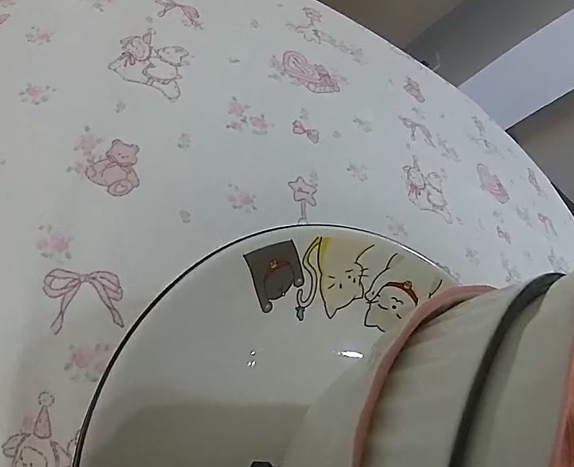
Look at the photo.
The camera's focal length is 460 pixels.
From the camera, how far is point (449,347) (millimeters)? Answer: Somewhere near 79 mm.
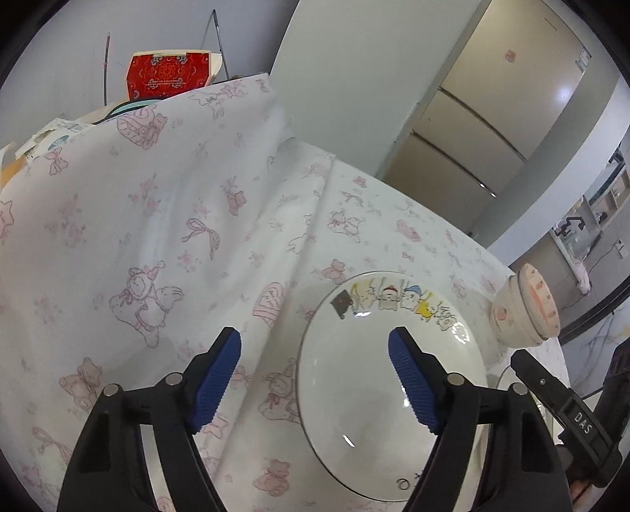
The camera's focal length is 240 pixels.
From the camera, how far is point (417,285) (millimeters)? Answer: Somewhere near 231 mm.
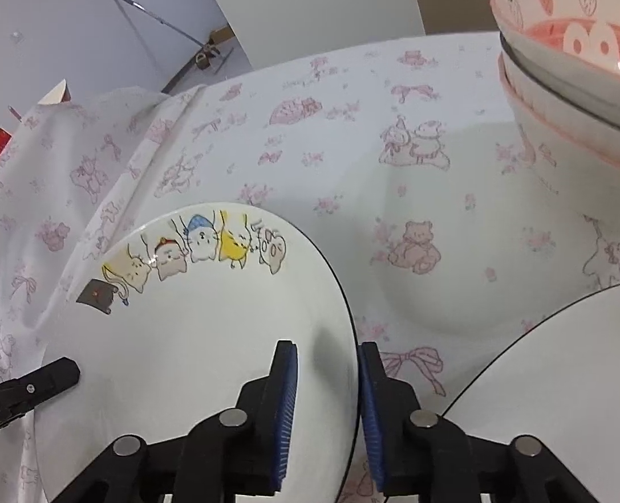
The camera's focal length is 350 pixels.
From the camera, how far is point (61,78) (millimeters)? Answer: Somewhere near 1704 mm.
